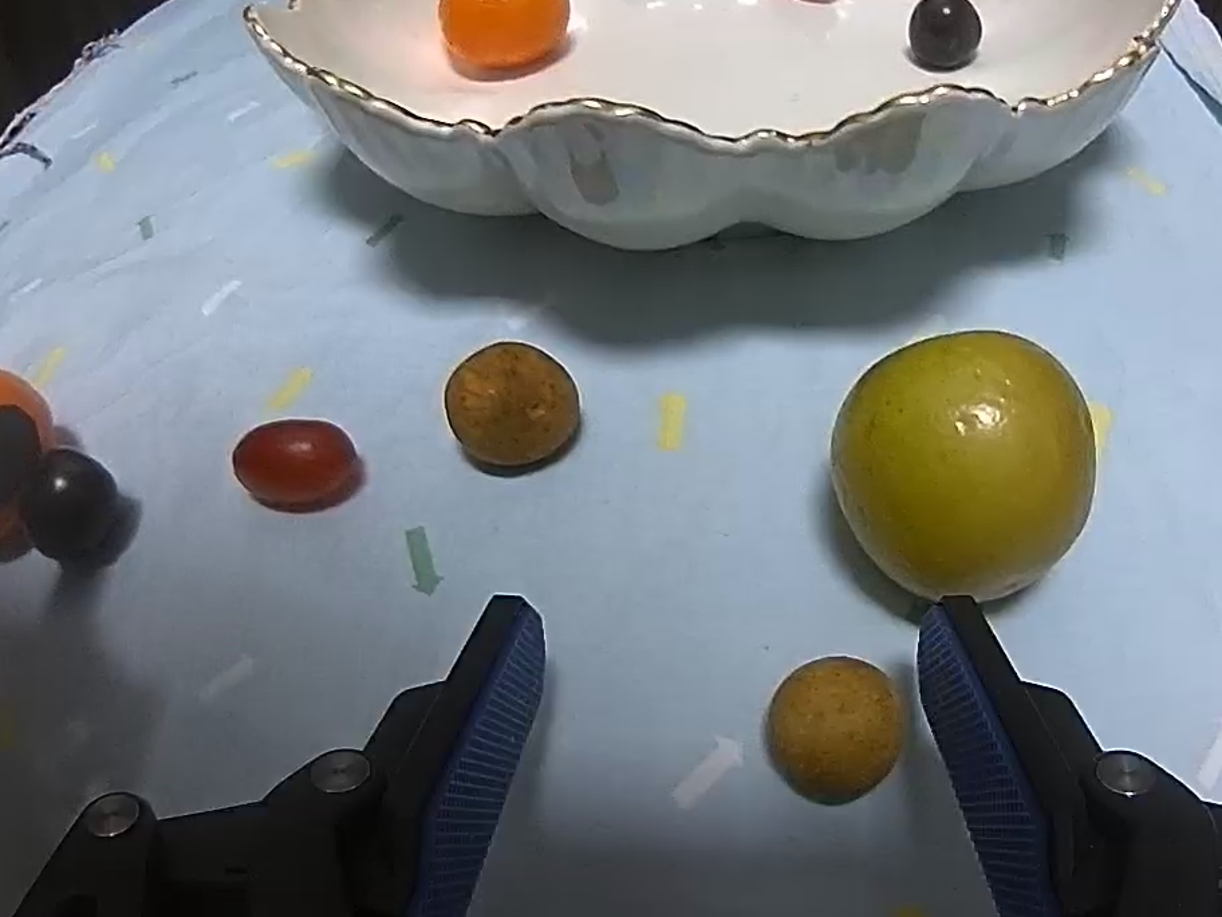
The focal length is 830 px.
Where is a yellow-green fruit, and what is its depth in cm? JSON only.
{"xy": [960, 441], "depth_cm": 12.5}
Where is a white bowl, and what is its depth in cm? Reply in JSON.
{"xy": [714, 60], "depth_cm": 27.1}
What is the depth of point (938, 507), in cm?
12.5
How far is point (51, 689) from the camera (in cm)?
12.6
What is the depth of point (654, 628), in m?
0.147
